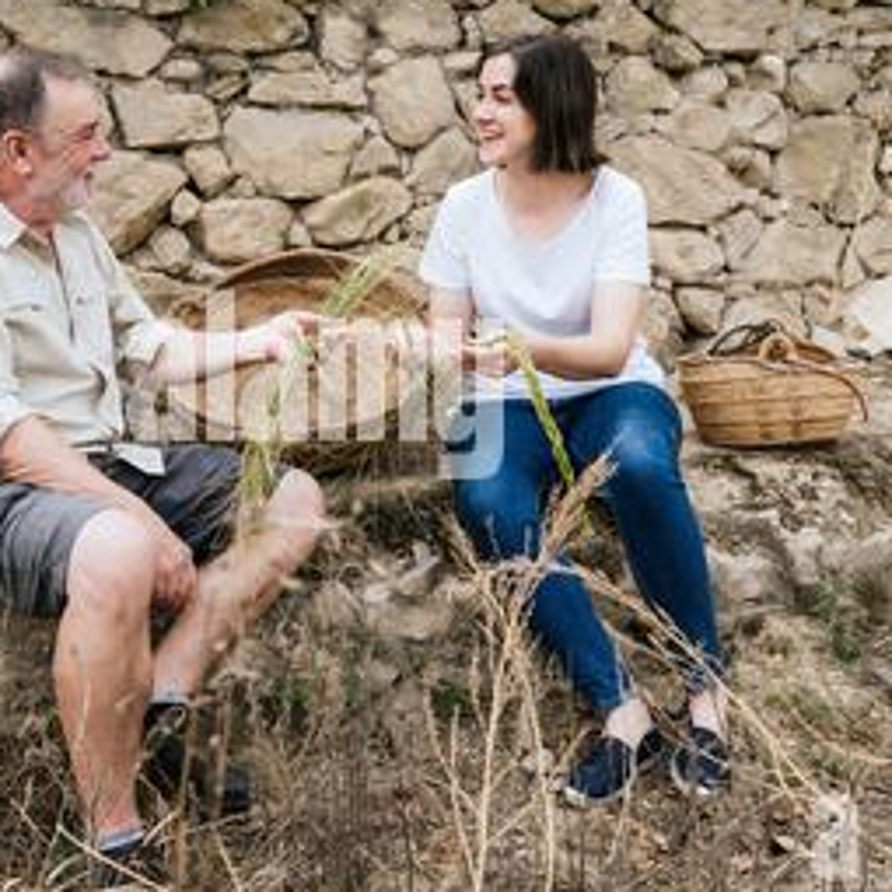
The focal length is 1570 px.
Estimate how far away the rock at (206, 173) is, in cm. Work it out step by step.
Opposite edges: (194, 145), (219, 194)
Actual span ≈ 14.3 cm
Apparent span = √((219 - 194)² + (194 - 145)²) = 55 px
Depth = focal length · actual span / apparent span = 1570 · 14.3 / 55 = 408.2 cm
